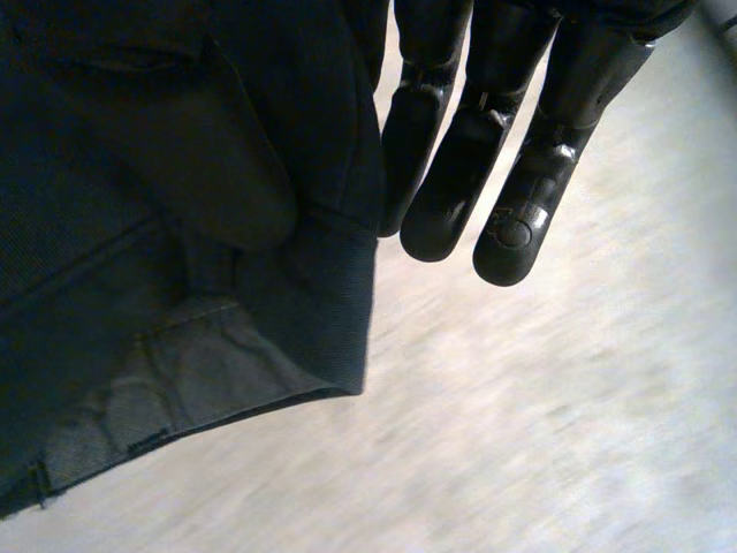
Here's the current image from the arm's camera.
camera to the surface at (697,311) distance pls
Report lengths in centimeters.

63.5 centimeters.

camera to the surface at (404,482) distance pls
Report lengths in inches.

19.2 inches.

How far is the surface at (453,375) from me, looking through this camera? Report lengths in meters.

0.526 meters.

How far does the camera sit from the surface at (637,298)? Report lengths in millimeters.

612 millimeters.

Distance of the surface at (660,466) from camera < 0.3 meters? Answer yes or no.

No.

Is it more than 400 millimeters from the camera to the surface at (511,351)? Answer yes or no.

Yes.

